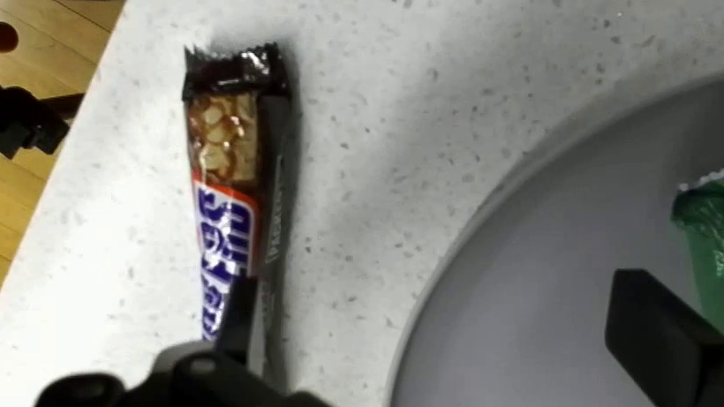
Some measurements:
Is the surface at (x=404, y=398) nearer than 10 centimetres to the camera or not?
Nope
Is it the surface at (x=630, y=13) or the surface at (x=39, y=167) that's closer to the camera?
The surface at (x=630, y=13)
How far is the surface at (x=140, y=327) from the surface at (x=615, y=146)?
17.4 centimetres
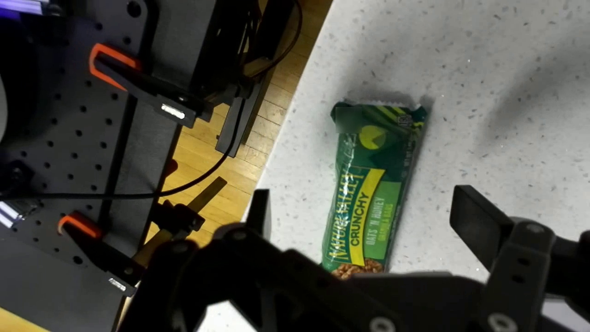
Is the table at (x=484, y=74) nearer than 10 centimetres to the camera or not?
Nope
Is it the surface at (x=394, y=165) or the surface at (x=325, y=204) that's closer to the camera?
The surface at (x=394, y=165)
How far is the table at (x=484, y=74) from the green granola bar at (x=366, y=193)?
9.0 centimetres
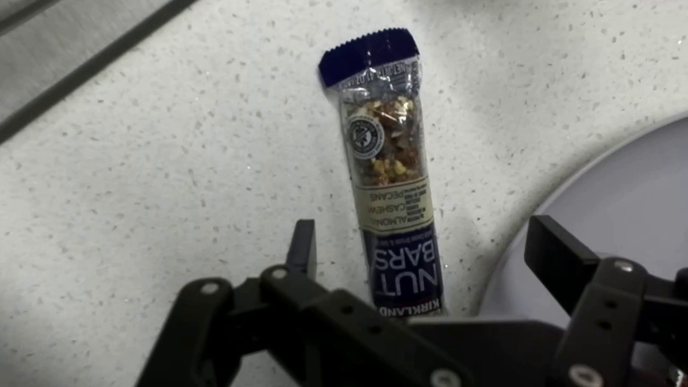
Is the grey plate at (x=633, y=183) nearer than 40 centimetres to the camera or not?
Yep
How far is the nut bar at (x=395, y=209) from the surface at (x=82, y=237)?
15.5 centimetres
